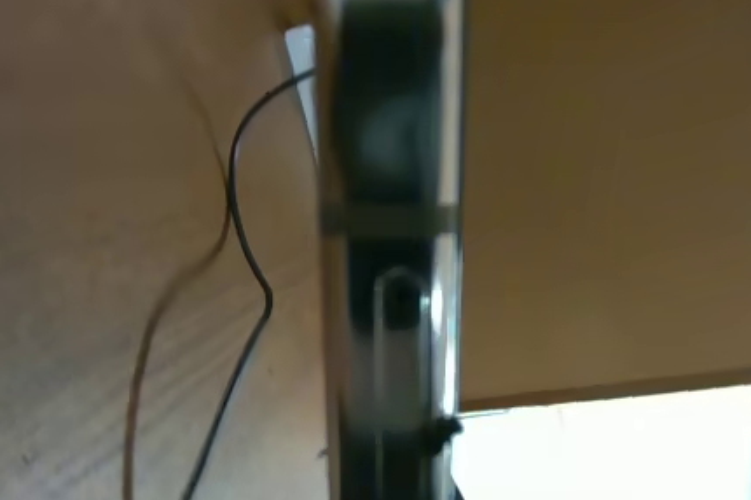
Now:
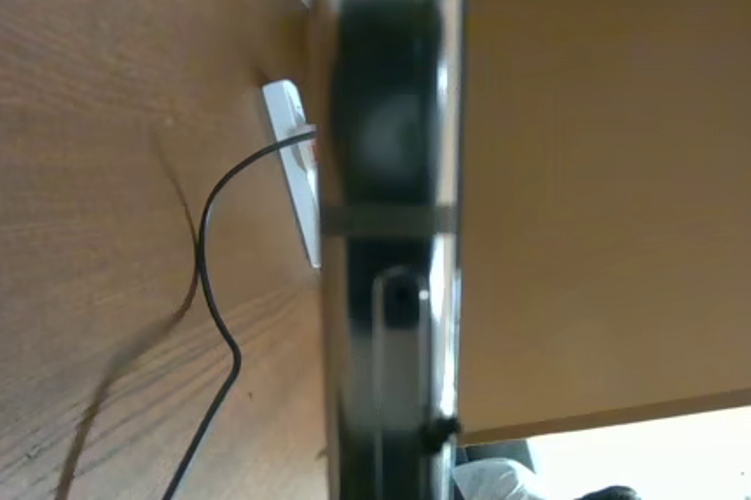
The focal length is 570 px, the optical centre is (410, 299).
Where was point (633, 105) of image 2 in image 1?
[682, 57]
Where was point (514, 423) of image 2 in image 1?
[537, 390]
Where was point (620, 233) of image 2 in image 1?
[660, 196]
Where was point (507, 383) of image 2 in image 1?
[532, 350]
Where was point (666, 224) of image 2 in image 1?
[710, 188]
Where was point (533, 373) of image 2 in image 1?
[559, 340]
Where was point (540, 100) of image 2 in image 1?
[581, 50]
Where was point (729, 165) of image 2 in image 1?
out of view
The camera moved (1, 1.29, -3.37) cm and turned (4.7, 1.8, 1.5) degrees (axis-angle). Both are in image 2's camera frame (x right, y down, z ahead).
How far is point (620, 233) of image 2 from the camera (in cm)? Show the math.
Same point in image 1: (660, 196)
Lens distortion: small
Corrected for the turn = (660, 196) rotated by (-4.7, -1.8, -1.5) degrees = (634, 239)
Shift in x = 634 − 620 = 14 px
Pixels from centre = 634 − 410 = 224 px
Depth = (focal length × move right − pixels from centre × move ahead) / shift = (570 × 1 − 224 × (-3.37)) / 14 = (570 − (-754.88)) / 14 = 1324.88 / 14 = 94.6 cm
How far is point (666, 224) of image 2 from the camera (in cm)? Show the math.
Same point in image 1: (710, 188)
Lens distortion: small
Corrected for the turn = (710, 188) rotated by (-4.7, -1.8, -1.5) degrees = (682, 230)
Shift in x = 682 − 666 = 16 px
Pixels from centre = 682 − 410 = 272 px
Depth = (focal length × move right − pixels from centre × move ahead) / shift = (570 × 1 − 272 × (-3.37)) / 16 = (570 − (-916.64)) / 16 = 1486.64 / 16 = 92.9 cm
